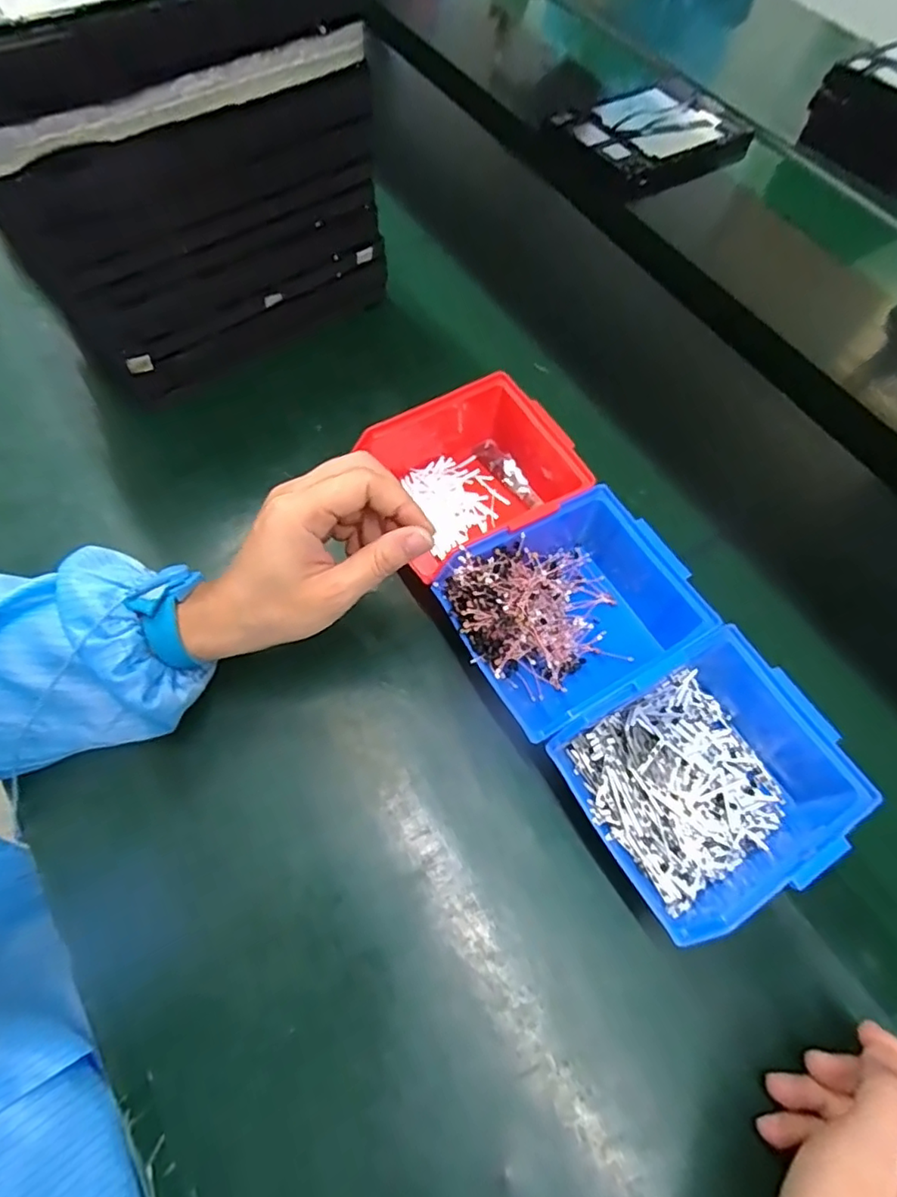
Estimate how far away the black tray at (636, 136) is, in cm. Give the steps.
Edges: (544, 123), (753, 137)
Real size ≈ 25.8 cm
Apparent size = √((753 − 544)² + (137 − 123)²) = 209 px
Focal length ≈ 580 px
Depth = focal length × real size / apparent size = 580 × 25.8 / 209 = 71.6 cm
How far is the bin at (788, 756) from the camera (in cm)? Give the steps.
Edges: (650, 671), (802, 889)
Real size ≈ 15.6 cm
Apparent size = √((802 − 650)² + (889 − 671)²) = 266 px
Depth = focal length × real size / apparent size = 580 × 15.6 / 266 = 34.0 cm
